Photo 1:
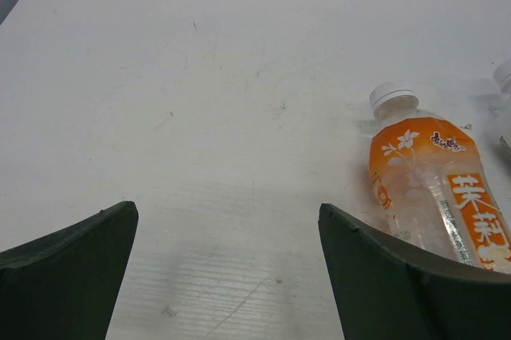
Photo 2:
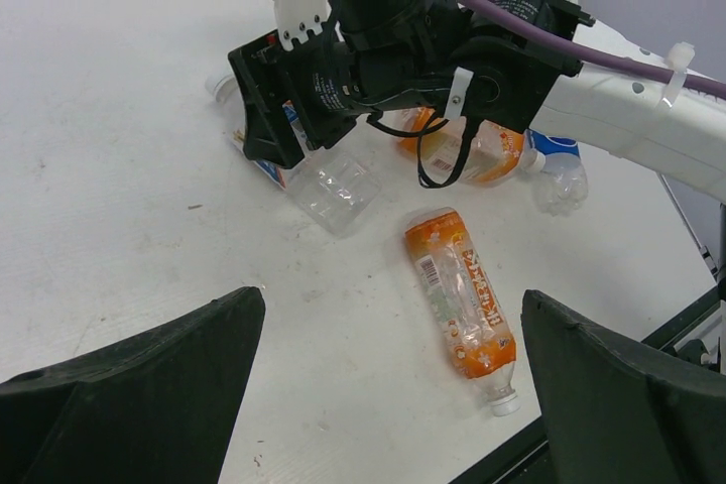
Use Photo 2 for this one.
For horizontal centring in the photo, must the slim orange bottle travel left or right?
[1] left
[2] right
[1]
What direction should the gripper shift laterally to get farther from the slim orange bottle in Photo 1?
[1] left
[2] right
[1]
